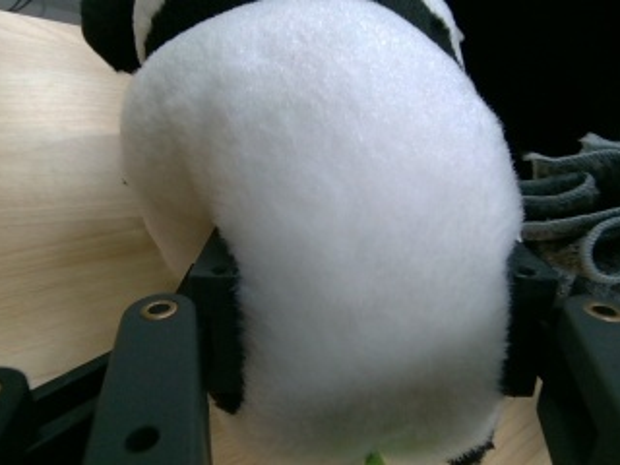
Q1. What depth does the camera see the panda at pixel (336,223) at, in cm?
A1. 7.4

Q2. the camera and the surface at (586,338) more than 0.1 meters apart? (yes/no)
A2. No.

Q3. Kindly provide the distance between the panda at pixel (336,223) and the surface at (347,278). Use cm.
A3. 1.0

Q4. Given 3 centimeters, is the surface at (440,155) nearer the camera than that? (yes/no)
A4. No.

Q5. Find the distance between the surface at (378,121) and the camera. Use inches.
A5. 3.0

